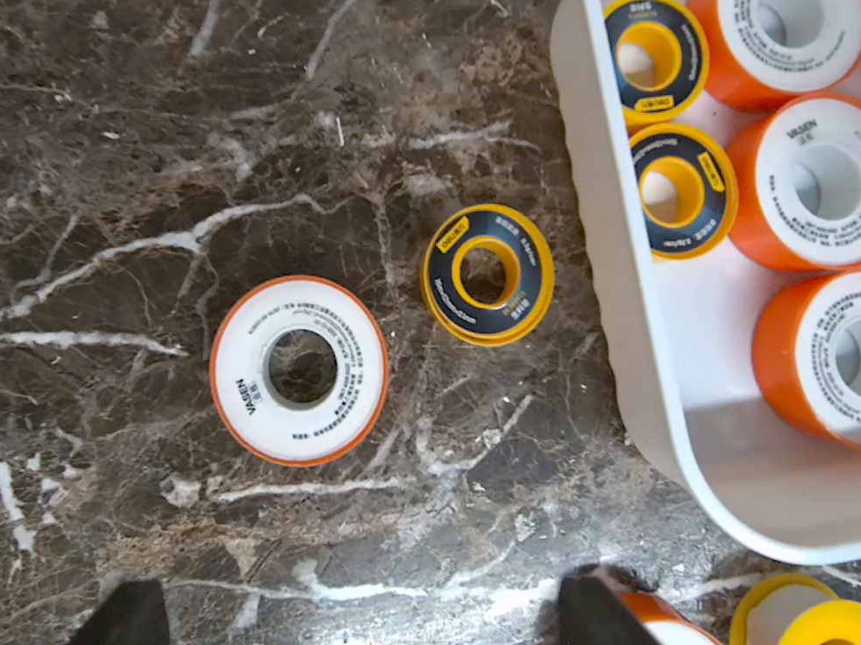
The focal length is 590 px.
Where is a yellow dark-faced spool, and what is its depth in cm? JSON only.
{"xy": [488, 226], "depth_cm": 25.1}
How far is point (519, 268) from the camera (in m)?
0.250
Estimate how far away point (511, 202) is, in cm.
27.0
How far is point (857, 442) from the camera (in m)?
0.240
